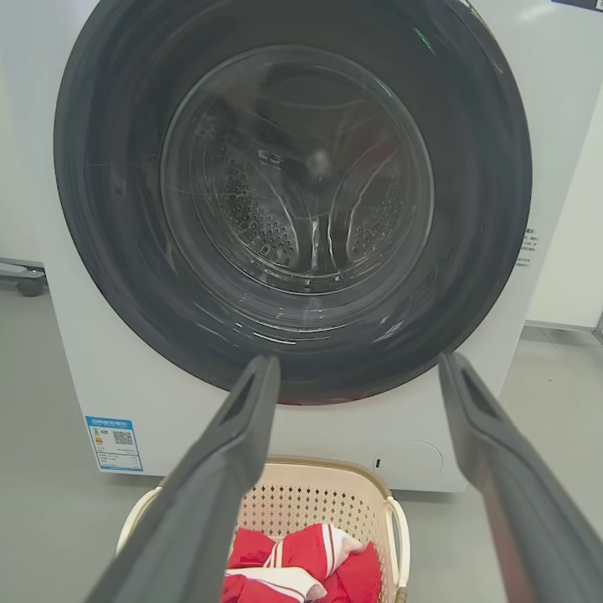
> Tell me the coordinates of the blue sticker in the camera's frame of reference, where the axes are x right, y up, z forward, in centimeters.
[-34.0, -17.4, 57.5]
